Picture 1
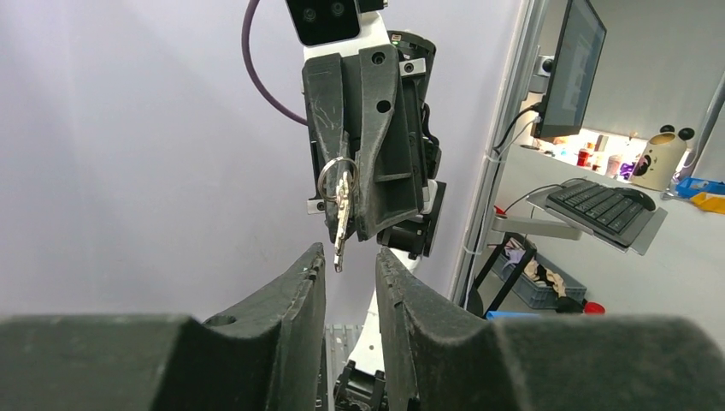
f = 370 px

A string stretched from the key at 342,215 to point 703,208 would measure 263 centimetres.
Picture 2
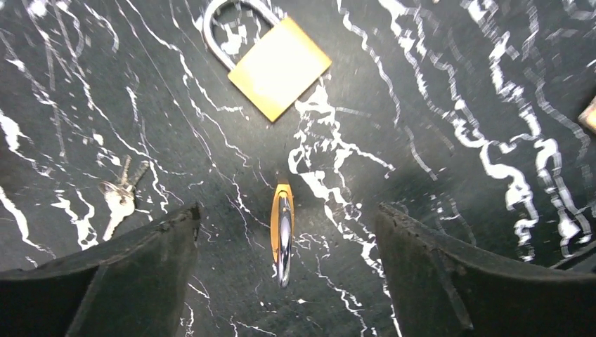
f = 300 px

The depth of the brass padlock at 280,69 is 23 centimetres.
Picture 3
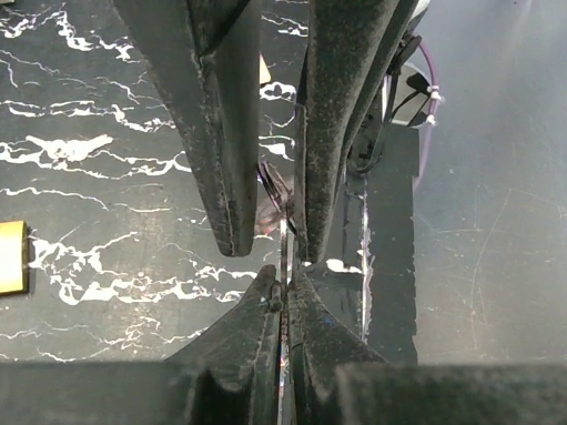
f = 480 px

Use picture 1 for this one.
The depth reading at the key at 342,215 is 15 centimetres.
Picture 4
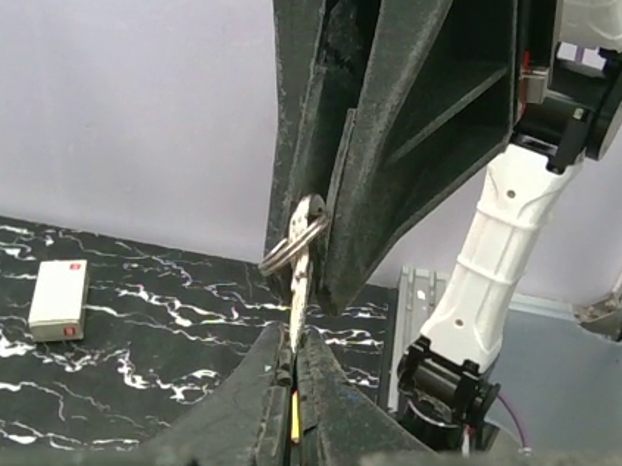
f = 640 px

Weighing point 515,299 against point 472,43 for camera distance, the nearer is point 472,43.
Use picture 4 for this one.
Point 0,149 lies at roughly 89 centimetres from the camera.
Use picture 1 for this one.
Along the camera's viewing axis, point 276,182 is 73 centimetres out.
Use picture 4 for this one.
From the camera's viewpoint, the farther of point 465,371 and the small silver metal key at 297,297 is point 465,371.
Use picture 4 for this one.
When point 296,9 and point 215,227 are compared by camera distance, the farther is point 215,227.
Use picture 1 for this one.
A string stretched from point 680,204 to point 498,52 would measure 213 centimetres.
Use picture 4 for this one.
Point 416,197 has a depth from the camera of 17 centimetres.
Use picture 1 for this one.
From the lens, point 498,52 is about 71 centimetres away.
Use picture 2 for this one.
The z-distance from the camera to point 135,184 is 25 centimetres.
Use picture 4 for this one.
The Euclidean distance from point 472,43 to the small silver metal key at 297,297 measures 8 centimetres.
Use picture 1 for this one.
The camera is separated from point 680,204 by 209 centimetres.
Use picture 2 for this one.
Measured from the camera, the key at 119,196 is 25 centimetres away.
